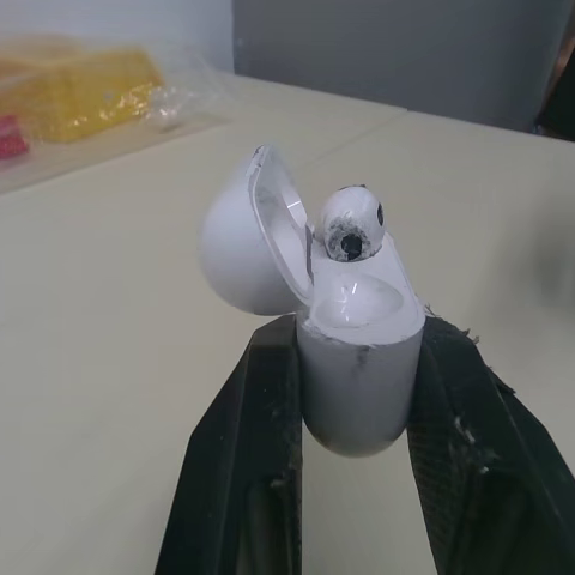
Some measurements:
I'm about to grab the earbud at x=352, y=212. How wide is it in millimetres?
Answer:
11mm
